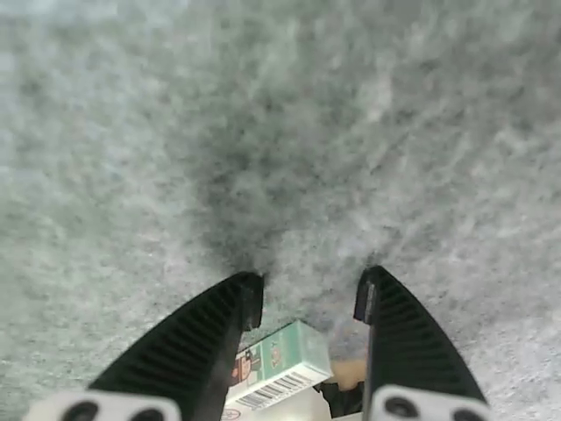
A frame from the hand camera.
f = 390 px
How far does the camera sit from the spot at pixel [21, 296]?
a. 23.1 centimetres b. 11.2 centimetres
b

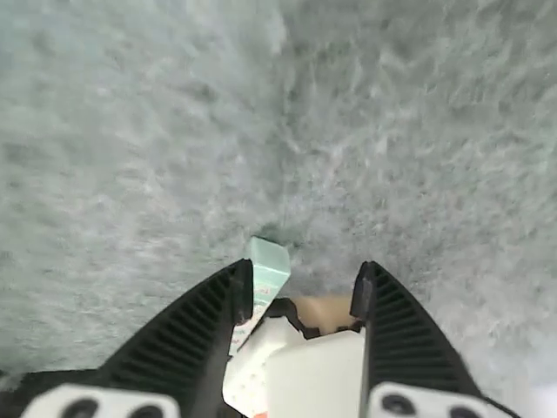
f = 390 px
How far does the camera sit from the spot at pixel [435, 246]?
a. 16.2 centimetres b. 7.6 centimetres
a

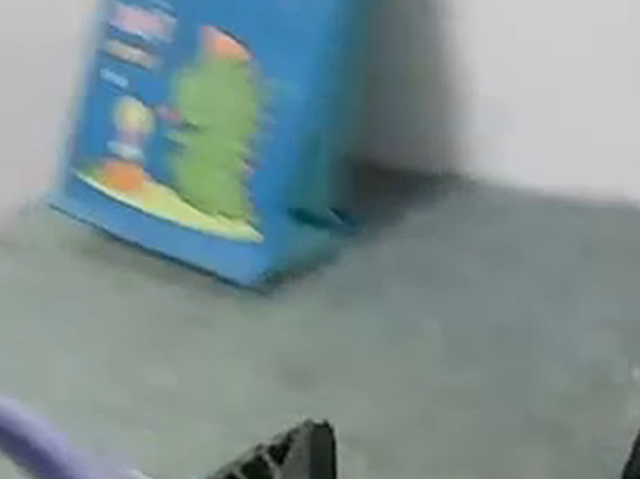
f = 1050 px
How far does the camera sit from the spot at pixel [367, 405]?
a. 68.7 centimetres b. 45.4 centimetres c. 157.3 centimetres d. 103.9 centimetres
b

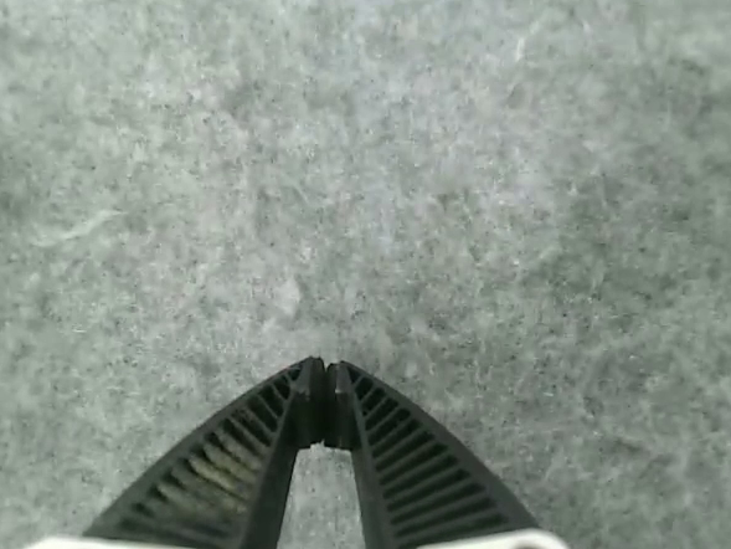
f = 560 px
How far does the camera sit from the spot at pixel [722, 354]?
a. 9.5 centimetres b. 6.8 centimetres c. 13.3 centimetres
c

